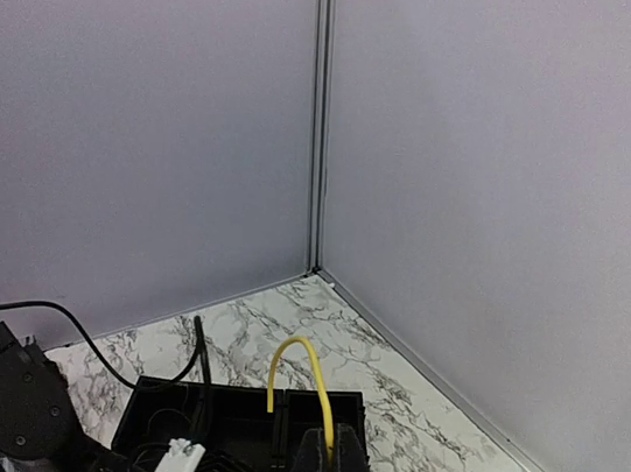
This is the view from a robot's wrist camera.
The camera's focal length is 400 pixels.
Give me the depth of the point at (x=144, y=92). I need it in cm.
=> Approximately 68.2 cm.
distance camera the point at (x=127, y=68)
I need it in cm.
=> It's about 64.6 cm away.
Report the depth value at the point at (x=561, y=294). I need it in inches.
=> 18.6 in or so.
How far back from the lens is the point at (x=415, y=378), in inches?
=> Roughly 28.1 in.
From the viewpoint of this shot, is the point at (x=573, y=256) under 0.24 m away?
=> no
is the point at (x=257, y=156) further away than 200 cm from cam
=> no
